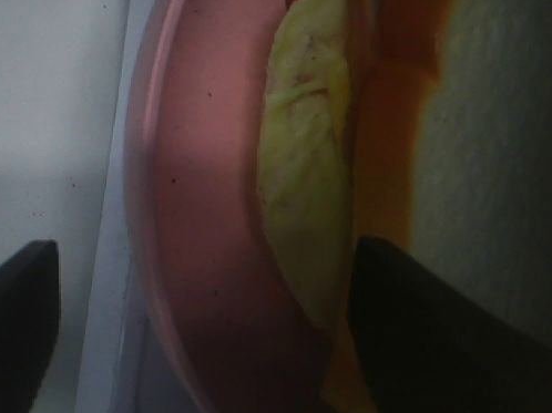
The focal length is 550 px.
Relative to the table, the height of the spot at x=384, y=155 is 9 cm.
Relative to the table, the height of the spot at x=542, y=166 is 10 cm.
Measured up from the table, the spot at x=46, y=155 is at 0 cm.
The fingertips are 10 cm off the table.
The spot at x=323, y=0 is 7 cm above the table.
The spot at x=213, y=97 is 6 cm above the table.
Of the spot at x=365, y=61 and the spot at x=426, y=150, the spot at x=365, y=61 is lower.
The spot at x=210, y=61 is 6 cm above the table.
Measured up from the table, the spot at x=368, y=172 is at 8 cm.
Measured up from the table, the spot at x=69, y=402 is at 0 cm.
